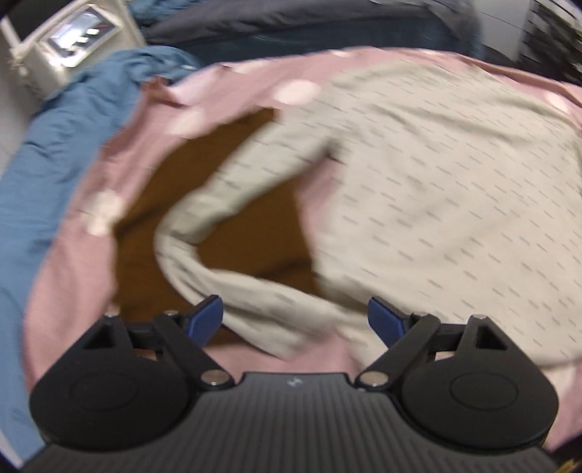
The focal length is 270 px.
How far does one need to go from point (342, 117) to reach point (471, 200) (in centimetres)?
20.4

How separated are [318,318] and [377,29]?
893mm

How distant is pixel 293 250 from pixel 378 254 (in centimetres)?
8.4

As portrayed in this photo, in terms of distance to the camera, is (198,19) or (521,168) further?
(198,19)

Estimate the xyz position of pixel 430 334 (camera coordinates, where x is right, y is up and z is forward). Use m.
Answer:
(0.045, -0.033, 0.076)

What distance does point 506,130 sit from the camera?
0.307 meters

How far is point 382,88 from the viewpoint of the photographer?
37.2cm

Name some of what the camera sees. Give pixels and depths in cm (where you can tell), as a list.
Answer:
- blue blanket [55,146]
- brown cloth [197,161]: 31.7 cm
- cream shirt [437,182]: 28.7 cm
- white box [73,36]
- pink sheet [73,273]: 25.4 cm

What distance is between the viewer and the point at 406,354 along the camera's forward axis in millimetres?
68

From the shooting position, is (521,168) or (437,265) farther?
(521,168)

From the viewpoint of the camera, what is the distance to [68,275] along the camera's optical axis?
0.247 metres

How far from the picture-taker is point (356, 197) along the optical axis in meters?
0.285

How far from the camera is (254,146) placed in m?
0.289

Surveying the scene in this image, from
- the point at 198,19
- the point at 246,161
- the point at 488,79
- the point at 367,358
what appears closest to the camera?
the point at 367,358

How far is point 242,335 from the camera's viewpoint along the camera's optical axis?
219mm

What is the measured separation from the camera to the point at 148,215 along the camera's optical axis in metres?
0.275

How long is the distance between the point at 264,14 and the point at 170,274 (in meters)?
0.949

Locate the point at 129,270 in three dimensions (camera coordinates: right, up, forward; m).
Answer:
(-0.173, -0.039, 0.244)
